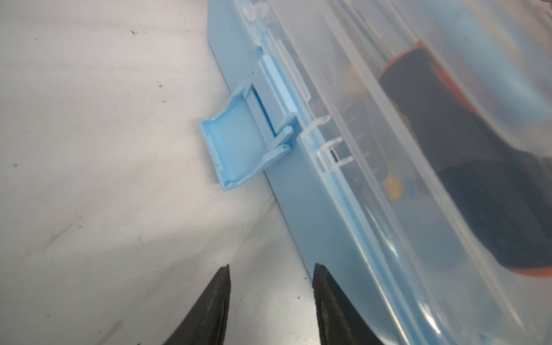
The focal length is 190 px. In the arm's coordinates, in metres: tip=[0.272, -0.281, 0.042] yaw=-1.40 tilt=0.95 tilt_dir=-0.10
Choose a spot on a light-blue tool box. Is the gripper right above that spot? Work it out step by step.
Light-blue tool box: at (309, 124)
Spot straight below the gripper: (253, 276)
Gap right in the picture: about 0.010 m
Gap up in the picture: about 0.067 m
Picture right, in the arm's axes = (cos(yaw), sin(yaw)) = (cos(-1.40), sin(-1.40)) = (0.170, -0.985)
Picture up, in the arm's axes = (-sin(yaw), cos(yaw)) = (0.985, 0.170)
Move = gap right * picture right + gap up * picture up = 0.010 * (0.170, -0.985) + 0.067 * (0.985, 0.170) = (0.068, 0.002) m
Target = tip + move = (0.272, -0.281) + (0.068, 0.002) = (0.340, -0.279) m
Distance to move = sqrt(0.068^2 + 0.002^2) = 0.068 m
Lined up (within 0.02 m)? 0.068 >= 0.02, so no
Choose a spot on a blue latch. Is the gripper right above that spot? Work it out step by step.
Blue latch: at (248, 133)
Spot straight below the gripper: (253, 276)
Gap right in the picture: about -0.014 m
Gap up in the picture: about 0.080 m
Picture right, in the arm's axes = (cos(yaw), sin(yaw)) = (cos(-1.40), sin(-1.40)) = (0.170, -0.985)
Picture up, in the arm's axes = (-sin(yaw), cos(yaw)) = (0.985, 0.170)
Move = gap right * picture right + gap up * picture up = -0.014 * (0.170, -0.985) + 0.080 * (0.985, 0.170) = (0.076, 0.027) m
Target = tip + move = (0.272, -0.281) + (0.076, 0.027) = (0.348, -0.254) m
Distance to move = sqrt(0.076^2 + 0.027^2) = 0.081 m
Lined up (within 0.02 m)? 0.081 >= 0.02, so no
